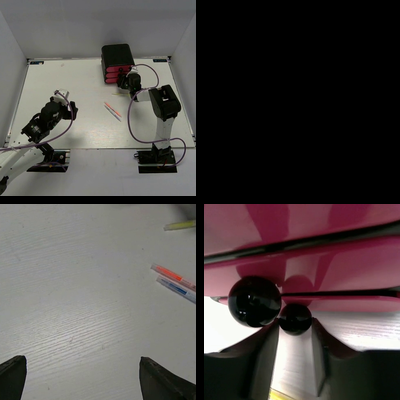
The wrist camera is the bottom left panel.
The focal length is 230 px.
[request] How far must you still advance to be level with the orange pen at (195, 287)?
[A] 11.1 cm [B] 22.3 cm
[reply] B
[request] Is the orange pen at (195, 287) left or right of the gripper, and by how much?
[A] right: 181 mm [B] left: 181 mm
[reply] A
